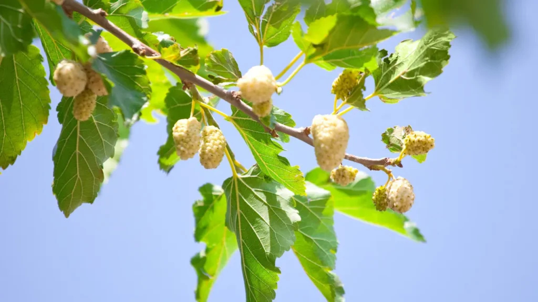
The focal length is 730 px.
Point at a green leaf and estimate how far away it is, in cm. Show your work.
Location: (260, 229)
Opposite edges: (255, 165), (266, 301)
Apparent size = √((266 - 255)² + (301 - 165)²) = 136 px
Physical size ≈ 6.8 cm
Distance = focal length · physical size / apparent size = 730 · 6.8 / 136 = 36.5 cm
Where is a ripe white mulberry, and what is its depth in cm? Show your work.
Location: (330, 140)
Opposite edges: (329, 114), (330, 170)
Apparent size = √((330 - 329)² + (170 - 114)²) = 56 px
Physical size ≈ 2.1 cm
Distance = focal length · physical size / apparent size = 730 · 2.1 / 56 = 27.4 cm
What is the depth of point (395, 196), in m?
0.302
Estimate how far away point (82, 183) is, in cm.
35.0
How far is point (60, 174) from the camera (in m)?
0.348
